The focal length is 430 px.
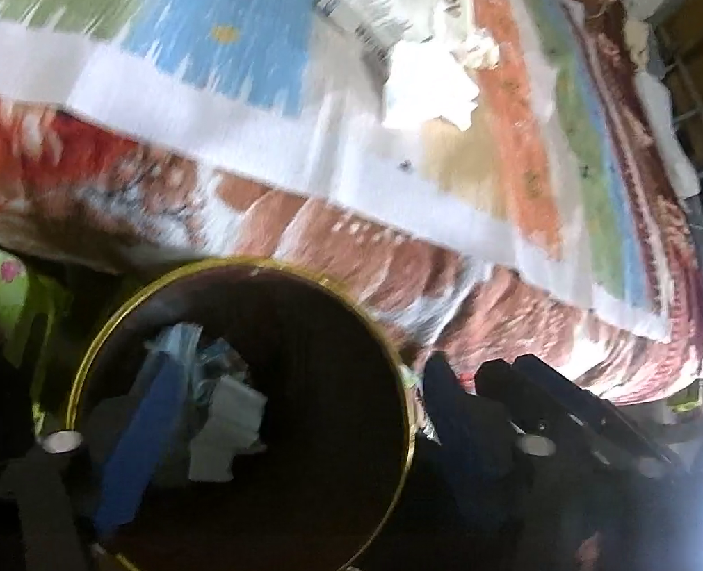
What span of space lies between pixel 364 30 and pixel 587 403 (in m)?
0.29

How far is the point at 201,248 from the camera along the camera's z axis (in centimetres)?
25.2

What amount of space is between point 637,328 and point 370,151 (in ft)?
1.66

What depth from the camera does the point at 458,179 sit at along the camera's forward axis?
1.065ft

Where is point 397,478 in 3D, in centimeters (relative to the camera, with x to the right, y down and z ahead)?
(3.9, 15.0, 30.7)

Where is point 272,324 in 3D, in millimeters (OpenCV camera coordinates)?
(-73, 37, 395)

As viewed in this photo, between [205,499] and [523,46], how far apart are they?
70.5cm

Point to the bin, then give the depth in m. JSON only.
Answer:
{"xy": [385, 343], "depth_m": 0.320}

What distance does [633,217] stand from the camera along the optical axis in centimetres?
60.7

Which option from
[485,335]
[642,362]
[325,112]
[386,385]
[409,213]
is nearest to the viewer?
[325,112]

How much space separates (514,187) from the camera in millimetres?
390

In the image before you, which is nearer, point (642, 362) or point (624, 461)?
point (624, 461)

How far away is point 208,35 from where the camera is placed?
225mm

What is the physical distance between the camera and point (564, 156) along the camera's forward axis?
1.598ft

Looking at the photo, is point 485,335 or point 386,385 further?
point 485,335

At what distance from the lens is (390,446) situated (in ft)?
1.07

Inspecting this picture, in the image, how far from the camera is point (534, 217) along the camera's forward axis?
1.324 feet

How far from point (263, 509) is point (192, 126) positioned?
1.117 feet
